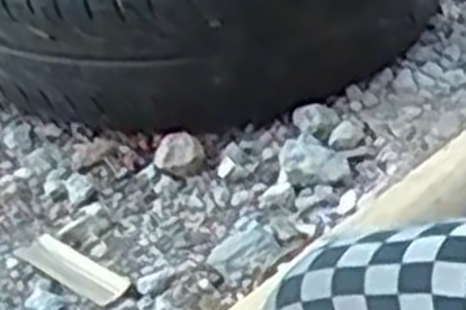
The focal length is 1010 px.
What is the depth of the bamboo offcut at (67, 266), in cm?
93.3
